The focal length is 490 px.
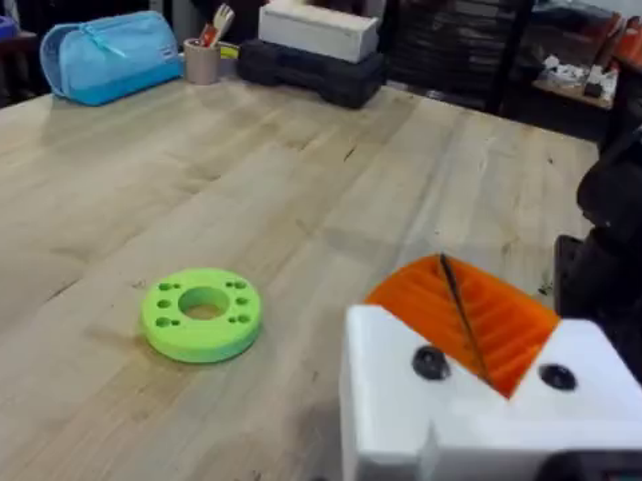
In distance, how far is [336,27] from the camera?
0.81 m

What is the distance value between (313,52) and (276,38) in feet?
0.24

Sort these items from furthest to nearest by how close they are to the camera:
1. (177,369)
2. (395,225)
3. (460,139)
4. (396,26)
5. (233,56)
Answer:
(396,26) → (233,56) → (460,139) → (395,225) → (177,369)

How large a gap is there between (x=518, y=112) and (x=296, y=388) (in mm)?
1701

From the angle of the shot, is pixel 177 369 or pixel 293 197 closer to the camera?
pixel 177 369

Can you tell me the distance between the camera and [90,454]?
0.936 feet

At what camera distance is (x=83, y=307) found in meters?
0.38

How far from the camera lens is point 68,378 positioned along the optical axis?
32.5cm

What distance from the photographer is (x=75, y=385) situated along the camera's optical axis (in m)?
0.32

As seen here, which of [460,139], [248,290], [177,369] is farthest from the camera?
[460,139]

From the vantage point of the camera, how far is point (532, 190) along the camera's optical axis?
65.9cm

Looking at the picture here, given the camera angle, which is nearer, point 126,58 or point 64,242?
point 64,242

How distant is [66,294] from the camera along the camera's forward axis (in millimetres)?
387

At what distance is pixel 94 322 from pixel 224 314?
0.10 metres

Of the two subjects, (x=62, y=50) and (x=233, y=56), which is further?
(x=233, y=56)

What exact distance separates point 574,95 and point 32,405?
6.173ft

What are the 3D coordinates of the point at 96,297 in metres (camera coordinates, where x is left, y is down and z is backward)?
(0.178, 0.045, -0.389)

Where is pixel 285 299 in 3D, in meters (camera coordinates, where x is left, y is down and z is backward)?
(0.030, 0.051, -0.416)

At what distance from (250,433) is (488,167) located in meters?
0.54

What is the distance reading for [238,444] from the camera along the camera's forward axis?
0.994 ft

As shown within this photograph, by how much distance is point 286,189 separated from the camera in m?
0.57

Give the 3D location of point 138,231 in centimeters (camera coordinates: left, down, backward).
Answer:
(17.3, -0.8, -46.4)

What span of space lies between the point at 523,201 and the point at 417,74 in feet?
3.68
